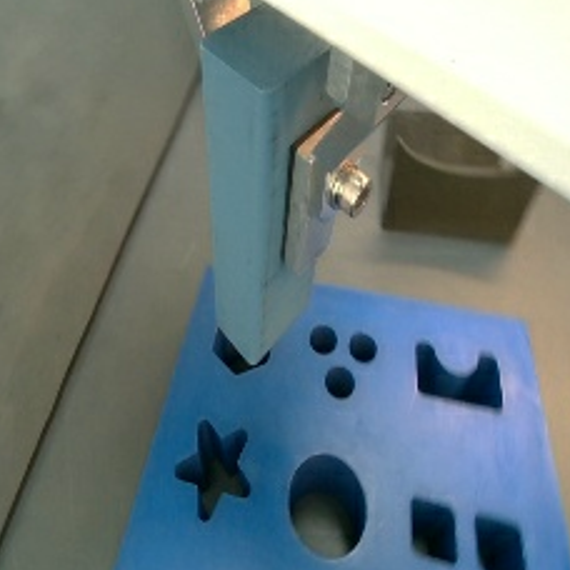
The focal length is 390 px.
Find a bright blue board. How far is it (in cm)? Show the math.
Location: (438, 451)
Edges: (153, 445), (548, 445)
Size in pixels = 548 - 153 = 395 px
Physical size: about 23.1 cm
Depth = focal length * physical size / size in pixels = 390 * 23.1 / 395 = 22.8 cm
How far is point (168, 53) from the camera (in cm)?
50.5
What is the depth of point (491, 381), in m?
0.255
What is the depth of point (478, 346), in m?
0.256
